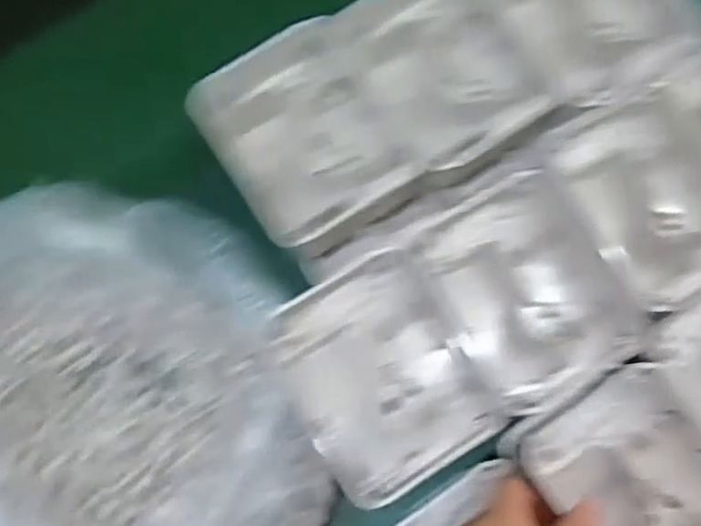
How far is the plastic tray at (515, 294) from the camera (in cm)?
44.5
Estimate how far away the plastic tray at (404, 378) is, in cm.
44.6
